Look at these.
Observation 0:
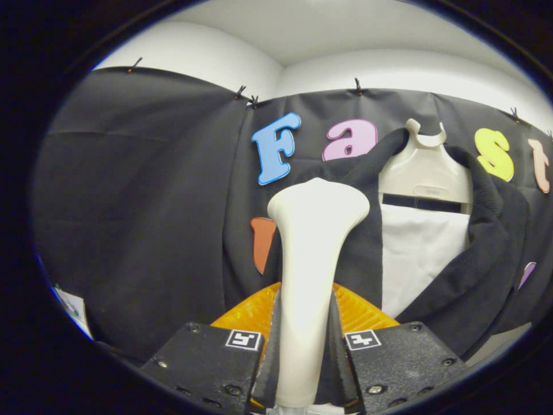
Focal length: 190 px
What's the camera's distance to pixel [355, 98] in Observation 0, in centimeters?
Approx. 65.0 cm
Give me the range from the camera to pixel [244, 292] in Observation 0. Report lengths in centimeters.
Approx. 77.4 cm
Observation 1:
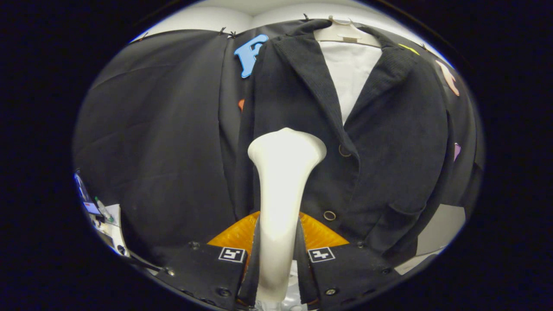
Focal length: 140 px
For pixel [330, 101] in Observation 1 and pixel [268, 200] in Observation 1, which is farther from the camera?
Pixel [330, 101] in Observation 1
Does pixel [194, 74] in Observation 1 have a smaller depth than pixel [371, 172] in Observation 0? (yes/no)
No
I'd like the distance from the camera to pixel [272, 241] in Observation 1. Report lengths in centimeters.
Approx. 9.3 cm
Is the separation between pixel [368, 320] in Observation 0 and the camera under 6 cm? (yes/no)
No
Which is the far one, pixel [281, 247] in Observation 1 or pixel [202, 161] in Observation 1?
Pixel [202, 161] in Observation 1
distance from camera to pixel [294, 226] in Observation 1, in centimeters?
Approx. 10.6 cm
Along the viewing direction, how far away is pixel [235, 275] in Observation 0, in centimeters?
Approx. 81.2 cm
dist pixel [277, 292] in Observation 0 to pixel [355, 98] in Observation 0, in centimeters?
Approx. 90.1 cm
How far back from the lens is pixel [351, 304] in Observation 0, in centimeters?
Approx. 9.5 cm
